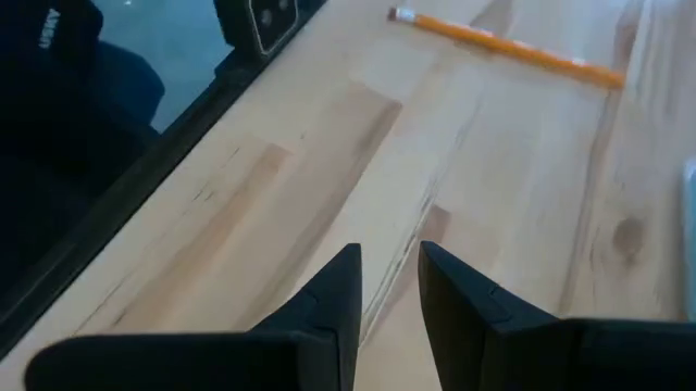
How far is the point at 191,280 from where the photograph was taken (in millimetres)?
174

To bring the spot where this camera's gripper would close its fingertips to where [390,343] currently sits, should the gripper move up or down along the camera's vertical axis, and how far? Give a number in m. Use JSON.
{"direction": "down", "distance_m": 0.052}

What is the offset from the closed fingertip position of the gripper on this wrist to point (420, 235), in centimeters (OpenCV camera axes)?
(2.5, 0.2, 8.5)

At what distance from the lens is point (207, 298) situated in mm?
171

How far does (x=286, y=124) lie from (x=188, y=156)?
0.196ft

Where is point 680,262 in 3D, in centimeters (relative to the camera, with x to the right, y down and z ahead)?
(18.5, 3.7, 20.0)

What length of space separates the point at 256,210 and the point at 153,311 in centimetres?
6.8

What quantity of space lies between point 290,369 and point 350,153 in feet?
0.595

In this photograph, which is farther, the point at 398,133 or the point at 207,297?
the point at 398,133

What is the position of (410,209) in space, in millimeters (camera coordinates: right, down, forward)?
(31, 6, 200)

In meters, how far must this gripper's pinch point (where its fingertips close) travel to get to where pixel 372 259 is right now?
0.078

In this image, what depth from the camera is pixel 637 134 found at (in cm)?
23.8

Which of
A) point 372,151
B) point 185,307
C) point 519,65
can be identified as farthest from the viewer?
point 519,65

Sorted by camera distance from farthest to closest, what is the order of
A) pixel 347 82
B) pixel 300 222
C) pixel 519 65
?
pixel 519 65 → pixel 347 82 → pixel 300 222

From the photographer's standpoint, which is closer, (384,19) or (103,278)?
(103,278)

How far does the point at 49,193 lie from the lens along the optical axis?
187 mm

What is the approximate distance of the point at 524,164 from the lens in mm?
220

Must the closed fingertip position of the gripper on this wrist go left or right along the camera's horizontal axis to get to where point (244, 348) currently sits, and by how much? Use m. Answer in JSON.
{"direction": "left", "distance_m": 0.022}

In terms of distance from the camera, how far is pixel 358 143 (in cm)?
21.6

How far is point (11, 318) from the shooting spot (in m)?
0.161

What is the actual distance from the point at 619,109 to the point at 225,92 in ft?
0.880

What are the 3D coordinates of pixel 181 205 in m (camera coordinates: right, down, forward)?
(-0.094, 0.004, 0.190)

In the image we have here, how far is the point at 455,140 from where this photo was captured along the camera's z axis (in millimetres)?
223

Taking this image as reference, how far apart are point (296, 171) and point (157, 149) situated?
81mm

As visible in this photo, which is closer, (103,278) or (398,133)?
(103,278)

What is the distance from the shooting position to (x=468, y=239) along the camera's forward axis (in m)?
0.195

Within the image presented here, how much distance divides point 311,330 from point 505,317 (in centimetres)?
3.3
